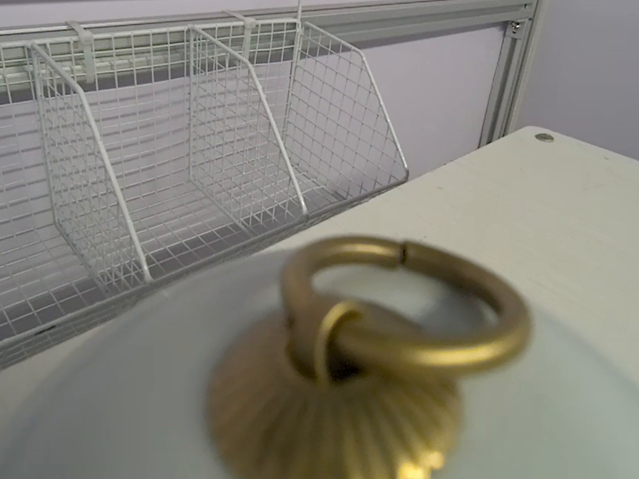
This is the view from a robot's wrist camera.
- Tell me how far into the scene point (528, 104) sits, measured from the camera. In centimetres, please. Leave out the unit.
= 76.0
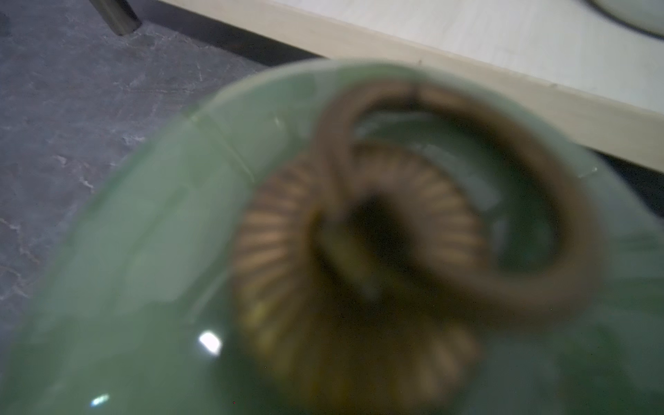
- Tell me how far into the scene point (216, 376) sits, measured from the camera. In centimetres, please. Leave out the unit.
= 8.5
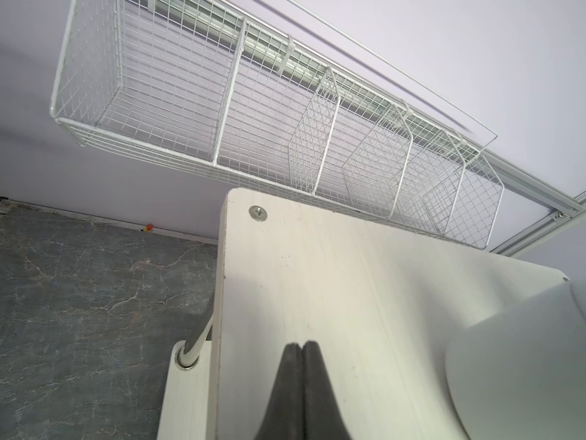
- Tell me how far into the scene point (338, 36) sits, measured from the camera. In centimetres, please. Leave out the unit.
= 31.0
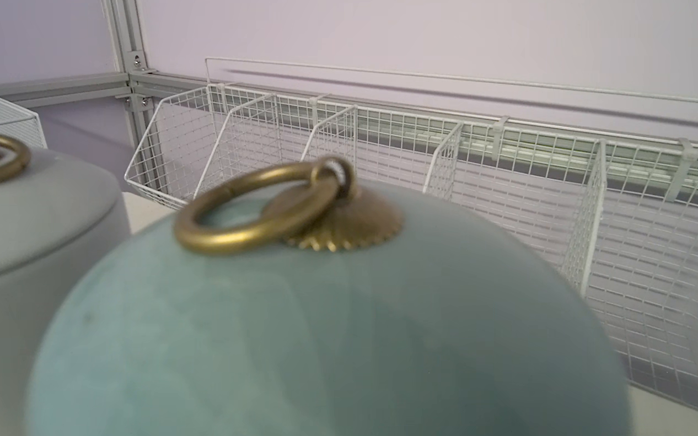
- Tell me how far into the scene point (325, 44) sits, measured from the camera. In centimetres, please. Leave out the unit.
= 39.4
